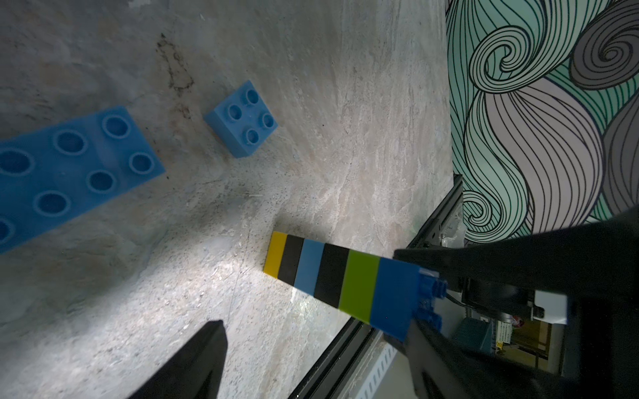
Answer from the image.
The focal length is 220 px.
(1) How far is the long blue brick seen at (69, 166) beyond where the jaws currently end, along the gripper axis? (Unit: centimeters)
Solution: 2.5
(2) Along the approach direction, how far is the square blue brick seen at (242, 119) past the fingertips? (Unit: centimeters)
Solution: 8.3
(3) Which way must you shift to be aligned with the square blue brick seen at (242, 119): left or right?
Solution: left
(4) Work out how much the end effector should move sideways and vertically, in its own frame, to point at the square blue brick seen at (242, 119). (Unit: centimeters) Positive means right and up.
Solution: [-4.5, 6.9]
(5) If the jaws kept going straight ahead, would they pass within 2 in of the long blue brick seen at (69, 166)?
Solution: no
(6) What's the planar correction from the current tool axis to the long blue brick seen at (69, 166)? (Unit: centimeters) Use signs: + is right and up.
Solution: [-10.0, 6.0]
